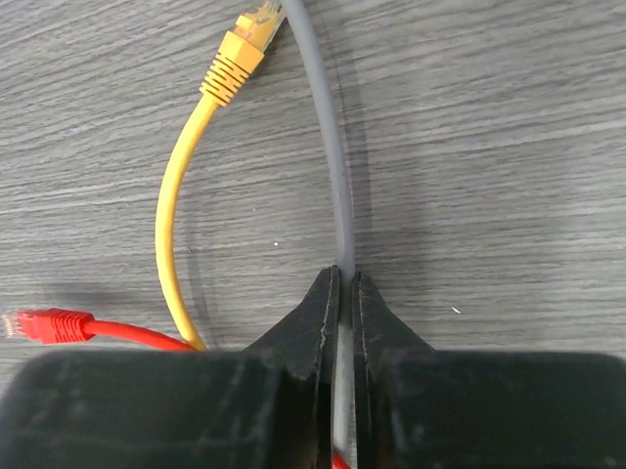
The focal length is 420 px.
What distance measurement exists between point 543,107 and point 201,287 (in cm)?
14.2

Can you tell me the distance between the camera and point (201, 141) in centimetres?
16.6

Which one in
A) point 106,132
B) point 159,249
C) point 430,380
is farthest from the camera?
point 106,132

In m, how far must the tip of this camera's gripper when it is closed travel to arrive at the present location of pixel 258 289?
0.039

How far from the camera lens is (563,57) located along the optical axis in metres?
0.113

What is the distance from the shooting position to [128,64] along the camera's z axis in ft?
0.563

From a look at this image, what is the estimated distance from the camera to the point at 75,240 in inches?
7.98

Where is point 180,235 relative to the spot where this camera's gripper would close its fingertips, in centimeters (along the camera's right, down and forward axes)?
(-6.6, -1.7, 3.0)

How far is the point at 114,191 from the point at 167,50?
64mm

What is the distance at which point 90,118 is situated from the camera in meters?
0.185

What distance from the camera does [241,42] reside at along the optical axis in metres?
0.135

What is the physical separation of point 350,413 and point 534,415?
0.143 meters

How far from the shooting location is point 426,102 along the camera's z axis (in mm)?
130

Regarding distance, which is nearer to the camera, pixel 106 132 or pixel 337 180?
pixel 337 180

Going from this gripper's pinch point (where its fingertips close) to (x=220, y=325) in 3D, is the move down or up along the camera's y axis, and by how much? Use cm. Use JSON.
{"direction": "down", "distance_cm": 2.1}

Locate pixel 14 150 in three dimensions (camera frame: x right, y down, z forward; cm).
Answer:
(-13.5, -3.8, 20.6)

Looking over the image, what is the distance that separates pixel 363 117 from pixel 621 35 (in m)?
0.076

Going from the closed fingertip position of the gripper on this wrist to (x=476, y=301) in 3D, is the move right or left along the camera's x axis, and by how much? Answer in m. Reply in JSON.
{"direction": "right", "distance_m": 0.043}

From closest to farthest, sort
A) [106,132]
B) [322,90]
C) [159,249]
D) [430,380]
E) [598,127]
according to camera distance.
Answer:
[430,380]
[598,127]
[322,90]
[159,249]
[106,132]

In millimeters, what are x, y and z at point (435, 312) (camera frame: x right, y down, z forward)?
(43, 27, 143)

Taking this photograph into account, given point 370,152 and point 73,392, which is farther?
point 370,152

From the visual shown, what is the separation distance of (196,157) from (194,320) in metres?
0.069

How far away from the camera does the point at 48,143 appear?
0.197 m

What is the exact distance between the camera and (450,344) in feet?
0.468

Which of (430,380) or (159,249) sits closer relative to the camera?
(430,380)

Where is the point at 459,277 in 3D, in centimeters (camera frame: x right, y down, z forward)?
(4.9, 1.4, 13.7)

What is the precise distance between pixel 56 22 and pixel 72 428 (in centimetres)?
19.8
